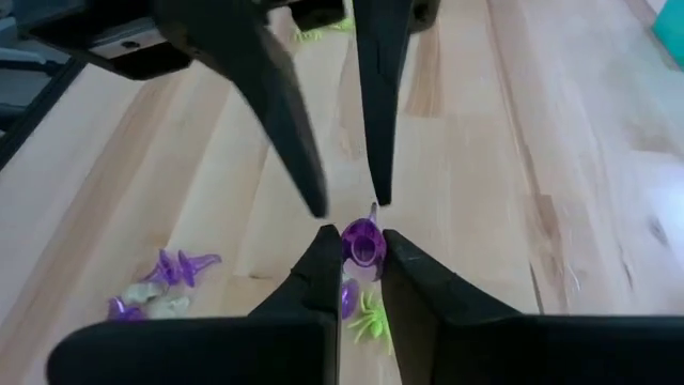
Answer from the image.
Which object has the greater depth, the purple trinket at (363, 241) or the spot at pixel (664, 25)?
the spot at pixel (664, 25)

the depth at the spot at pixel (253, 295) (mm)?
195 millimeters

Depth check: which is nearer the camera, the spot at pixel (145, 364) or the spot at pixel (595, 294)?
the spot at pixel (145, 364)

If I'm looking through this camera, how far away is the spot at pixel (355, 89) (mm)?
290 millimeters

